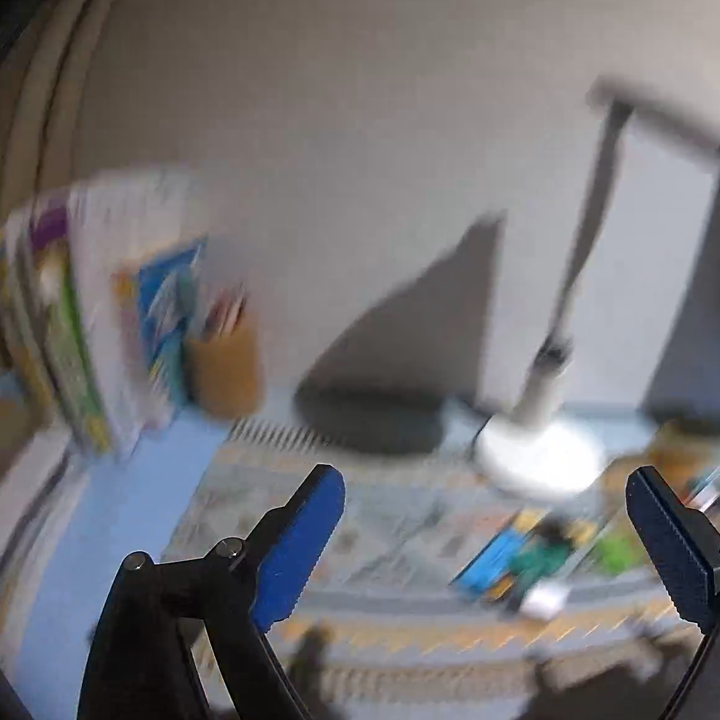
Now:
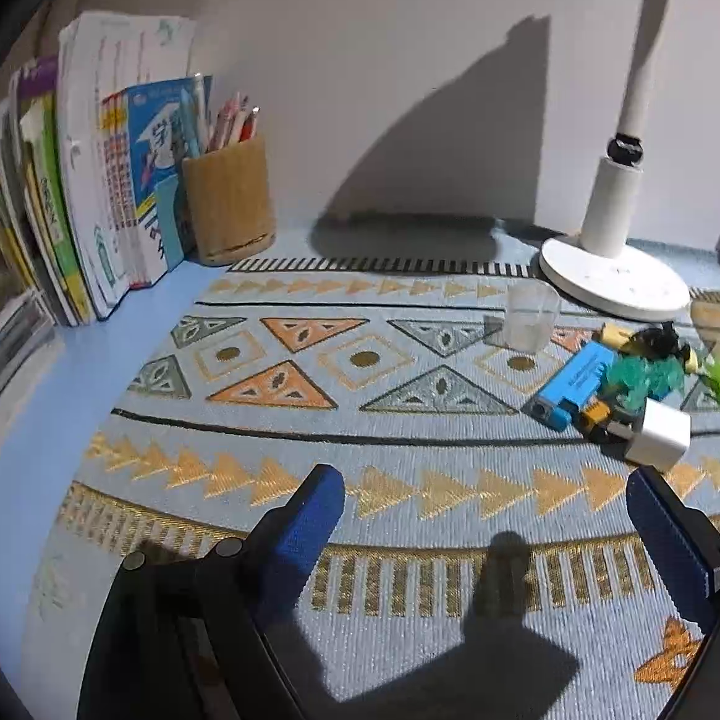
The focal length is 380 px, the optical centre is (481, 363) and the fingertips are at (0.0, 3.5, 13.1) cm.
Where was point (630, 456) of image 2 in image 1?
[521, 615]
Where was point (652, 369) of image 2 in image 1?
[547, 553]
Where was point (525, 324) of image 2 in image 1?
[460, 509]
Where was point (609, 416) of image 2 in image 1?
[510, 588]
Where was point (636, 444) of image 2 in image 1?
[523, 610]
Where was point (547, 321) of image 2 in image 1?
[477, 505]
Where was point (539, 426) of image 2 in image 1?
[461, 594]
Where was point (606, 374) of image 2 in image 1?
[514, 556]
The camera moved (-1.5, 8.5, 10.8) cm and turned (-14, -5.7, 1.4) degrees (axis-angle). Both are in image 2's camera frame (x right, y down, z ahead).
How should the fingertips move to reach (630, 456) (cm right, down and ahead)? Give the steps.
In image 1: (521, 615)
Lens distortion: noticeable, but triangulation still works here
Corrected for the turn = (521, 615) rotated by (14, 5.7, -1.4) degrees = (557, 499)
Parallax in x = 557 - 630 = -73 px
Pixels from centre = 557 - 481 = 76 px
Depth = (focal length * move right - pixels from centre * move ahead) / parallax = (380 * (-1.5) - 76 * 10.8) / (-73) = (-570 - 820.8) / (-73) = -1390.8 / (-73) = 19.1 cm
Right of the camera: about 8.0 cm
Down from the camera: about 5.0 cm
Offset = (right, down, depth) - fingertips = (8.0, 5.0, 19.1) - (0.0, 3.5, 13.1) = (8.0, 1.5, 6.0) cm
Between the fingers? no
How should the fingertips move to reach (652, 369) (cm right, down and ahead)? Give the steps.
In image 1: (547, 553)
Lens distortion: too large to triangulate
Depth: about 21.2 cm
Right of the camera: about 10.3 cm
Down from the camera: about 0.3 cm
Offset = (right, down, depth) - fingertips = (10.3, 0.3, 21.2) - (0.0, 3.5, 13.1) = (10.3, -3.2, 8.1) cm
Between the fingers? no
